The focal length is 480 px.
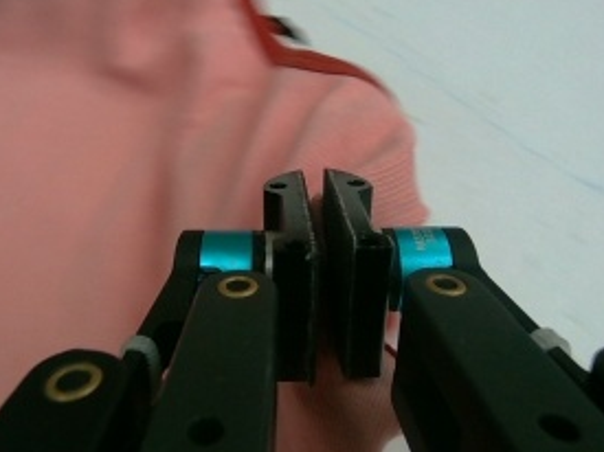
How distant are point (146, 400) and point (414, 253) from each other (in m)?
0.05

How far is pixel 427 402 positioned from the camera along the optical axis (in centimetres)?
6.8

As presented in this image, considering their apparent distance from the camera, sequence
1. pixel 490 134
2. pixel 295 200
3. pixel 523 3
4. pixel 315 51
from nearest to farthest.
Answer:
pixel 295 200 < pixel 490 134 < pixel 315 51 < pixel 523 3

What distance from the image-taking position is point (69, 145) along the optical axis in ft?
0.60

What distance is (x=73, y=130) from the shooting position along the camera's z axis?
0.19 m

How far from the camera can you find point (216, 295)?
70 millimetres

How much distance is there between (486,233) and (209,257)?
12.4cm

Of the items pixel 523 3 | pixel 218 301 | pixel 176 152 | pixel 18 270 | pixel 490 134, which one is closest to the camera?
pixel 218 301

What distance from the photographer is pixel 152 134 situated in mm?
186

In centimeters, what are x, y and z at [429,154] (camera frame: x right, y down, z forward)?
(5.1, -2.9, 19.5)

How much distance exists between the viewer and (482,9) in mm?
253

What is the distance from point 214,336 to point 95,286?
107 millimetres

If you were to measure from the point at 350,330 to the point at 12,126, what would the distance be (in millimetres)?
171

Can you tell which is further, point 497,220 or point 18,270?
point 497,220

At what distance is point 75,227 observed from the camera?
0.16 m

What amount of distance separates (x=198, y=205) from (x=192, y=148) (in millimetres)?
26

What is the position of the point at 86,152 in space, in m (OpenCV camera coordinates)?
(-0.085, -0.029, 0.181)

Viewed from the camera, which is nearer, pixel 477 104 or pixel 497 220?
pixel 497 220

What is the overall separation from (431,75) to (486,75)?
2.6cm

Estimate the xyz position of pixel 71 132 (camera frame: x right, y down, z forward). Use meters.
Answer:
(-0.093, -0.038, 0.186)

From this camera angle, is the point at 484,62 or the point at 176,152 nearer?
the point at 176,152

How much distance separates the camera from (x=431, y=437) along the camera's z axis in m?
0.07

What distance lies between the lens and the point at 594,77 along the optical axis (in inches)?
8.92
